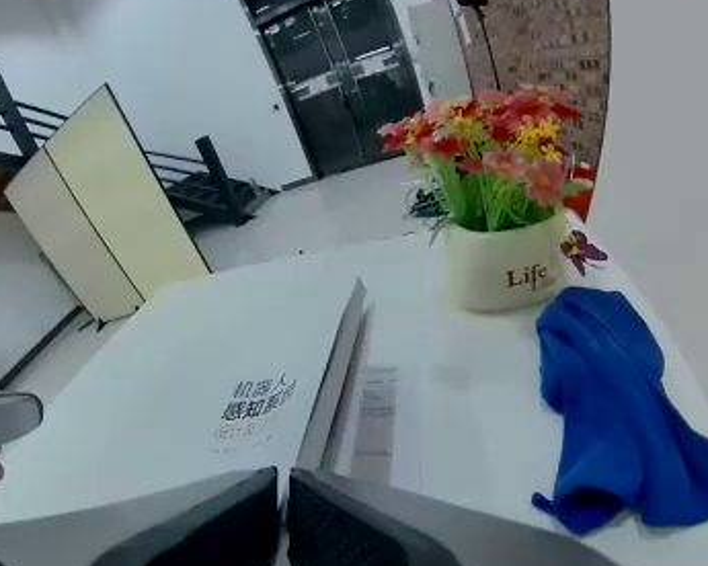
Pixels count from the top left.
depth margin point (7, 288) over point (107, 193)	0.5 m.
3D distance between point (555, 251) and point (107, 193)	2.8 m.
lens-to-point (333, 144) distance	4.8 m.
point (555, 251) vs point (551, 384) nearer	Point (551, 384).
depth reading for point (249, 201)	4.7 m.
point (397, 158) range from camera	4.7 m.
point (333, 144) → point (397, 158) length	1.0 m.
point (249, 201) → point (7, 288) length	3.7 m.
